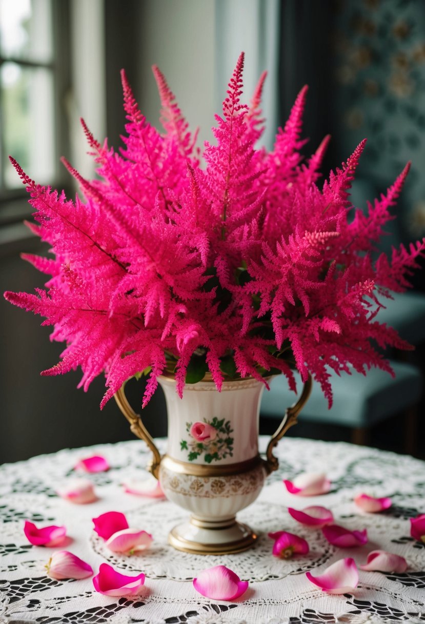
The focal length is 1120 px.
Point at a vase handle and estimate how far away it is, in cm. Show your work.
Location: (285, 426)
Opposite edges: (265, 468), (310, 375)
Apparent span = √((310 - 265)² + (468 - 375)²) = 103 px
Real span ≈ 11.5 cm
Distance from the camera = focal length · real span / apparent span = 1120 · 11.5 / 103 = 125.0 cm
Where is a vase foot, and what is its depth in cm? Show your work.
Location: (211, 537)
Opposite edges: (168, 537), (257, 537)
Apparent span = 257 - 168 = 89 px
Real span ≈ 9.7 cm
Distance from the camera = focal length · real span / apparent span = 1120 · 9.7 / 89 = 122.1 cm
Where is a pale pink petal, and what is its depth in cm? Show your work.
Location: (220, 583)
Opposite edges: (193, 580), (247, 588)
Apparent span = √((247 - 193)² + (588 - 580)²) = 55 px
Real span ≈ 5.5 cm
Distance from the camera = focal length · real span / apparent span = 1120 · 5.5 / 55 = 112.0 cm
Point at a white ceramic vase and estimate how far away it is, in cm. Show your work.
Location: (213, 458)
Opposite edges: (210, 551), (214, 385)
Apparent span = √((214 - 210)² + (551 - 385)²) = 166 px
Real span ≈ 17.9 cm
Distance from the camera = focal length · real span / apparent span = 1120 · 17.9 / 166 = 120.8 cm
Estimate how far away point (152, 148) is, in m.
1.16
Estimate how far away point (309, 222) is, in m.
1.11
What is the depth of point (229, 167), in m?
1.11
